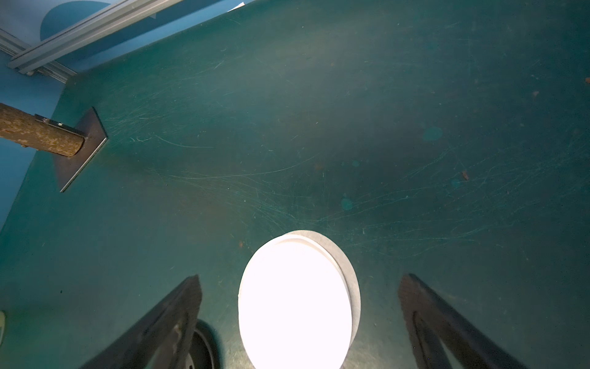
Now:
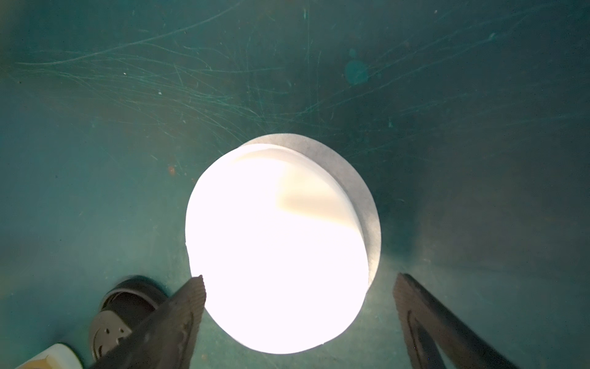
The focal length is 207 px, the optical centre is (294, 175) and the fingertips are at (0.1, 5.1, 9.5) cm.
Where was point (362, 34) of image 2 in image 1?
[349, 187]
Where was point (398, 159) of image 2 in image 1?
[368, 252]
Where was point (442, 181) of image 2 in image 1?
[392, 267]
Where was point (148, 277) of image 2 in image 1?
[205, 321]
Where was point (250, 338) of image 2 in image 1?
out of view
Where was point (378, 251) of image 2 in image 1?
[359, 310]
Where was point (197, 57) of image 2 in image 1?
[268, 186]
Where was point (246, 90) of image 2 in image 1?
[291, 205]
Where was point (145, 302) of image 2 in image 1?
[203, 342]
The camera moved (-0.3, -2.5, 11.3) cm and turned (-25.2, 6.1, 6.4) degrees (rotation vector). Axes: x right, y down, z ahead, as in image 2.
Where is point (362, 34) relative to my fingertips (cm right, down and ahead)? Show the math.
Same point in image 1: (349, 187)
Lens distortion: small, but non-square pixels can throw off triangulation
Depth ~ 11.3 cm
Right of the camera ~ 3.7 cm
Down from the camera ~ -7.1 cm
From the fingertips = (right, down, depth) - fingertips = (3.7, -7.1, 11.3) - (0.1, 5.1, 9.5) = (3.6, -12.2, 1.8) cm
Would the fingertips close on that exact spot? no
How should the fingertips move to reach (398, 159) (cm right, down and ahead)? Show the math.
Same point in image 1: (368, 252)
Lens distortion: small
Without the rotation = (368, 252) rotated by (25.2, -6.1, -6.4) degrees = (343, 150)
Parallax in x = 343 - 398 = -55 px
Pixels from centre = 343 - 294 = 49 px
Depth = (focal length * move right - pixels from centre * move ahead) / parallax = (207 * (-0.3) - 49 * 11.3) / (-55) = (-62.1 - 553.7) / (-55) = -615.8 / (-55) = 11.2 cm
Right of the camera = (x - centre x) * depth / focal length = (398 - 294) * 11.2 / 207 = 5.6 cm
Down from the camera = (y - centre y) * depth / focal length = (159 - 175) * 11.2 / 207 = -0.9 cm
From the fingertips = (right, down, depth) - fingertips = (5.6, -0.9, 11.2) - (0.1, 5.1, 9.5) = (5.5, -6.0, 1.7) cm
Would the fingertips close on that exact spot? no
